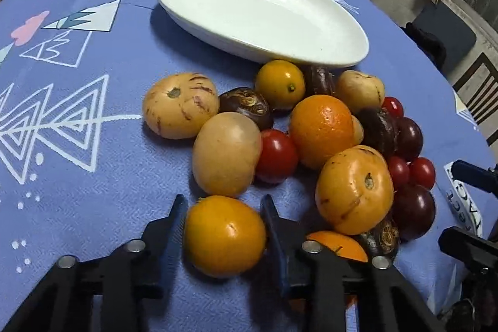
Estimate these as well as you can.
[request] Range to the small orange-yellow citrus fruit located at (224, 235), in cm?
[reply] Its depth is about 9.2 cm.
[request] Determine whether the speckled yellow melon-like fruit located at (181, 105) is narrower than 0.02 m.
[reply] No
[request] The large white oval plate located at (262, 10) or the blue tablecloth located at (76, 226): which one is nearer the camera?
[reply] Pretty sure it's the blue tablecloth.
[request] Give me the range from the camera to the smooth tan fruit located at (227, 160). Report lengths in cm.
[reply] About 10.8 cm.
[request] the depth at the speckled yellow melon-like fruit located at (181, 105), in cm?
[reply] About 12.6 cm from the camera.
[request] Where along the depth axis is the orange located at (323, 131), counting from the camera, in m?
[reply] Looks like 0.123 m.
